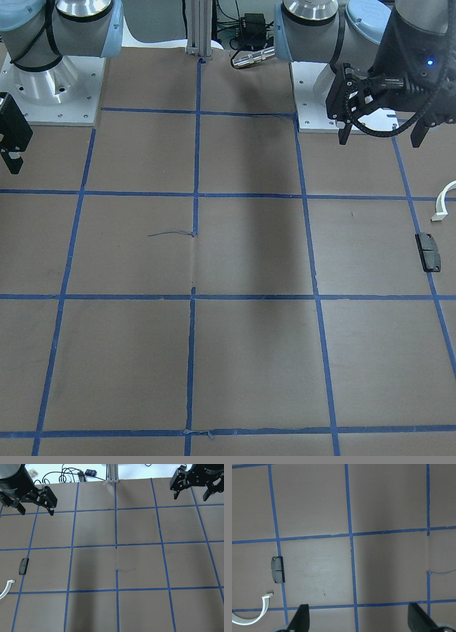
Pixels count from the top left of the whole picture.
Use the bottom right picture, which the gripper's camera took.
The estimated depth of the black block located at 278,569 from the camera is 53.2 cm.
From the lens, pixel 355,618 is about 55.0 cm away.
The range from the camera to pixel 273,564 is 53.2 cm.
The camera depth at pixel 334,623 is 55.5 cm.
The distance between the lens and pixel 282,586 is 54.6 cm.
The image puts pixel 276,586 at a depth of 54.6 cm.
